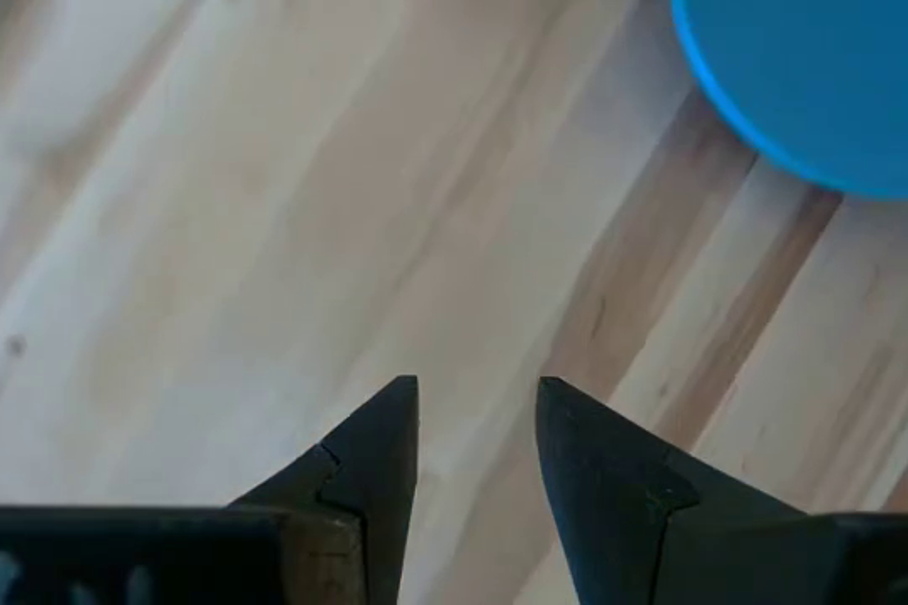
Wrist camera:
Prompt: Sideways, where's the blue plate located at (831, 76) compared to the fingertips (cm)?
Response: 17.4 centimetres to the right

Prompt: How far should the end effector advance along its axis to be level with the blue plate (cm)?
Response: About 17.6 centimetres

Prompt: Robot, how far up or down in your own frame do you need to shift to line up with the blue plate (cm)?
Response: 7.1 centimetres up

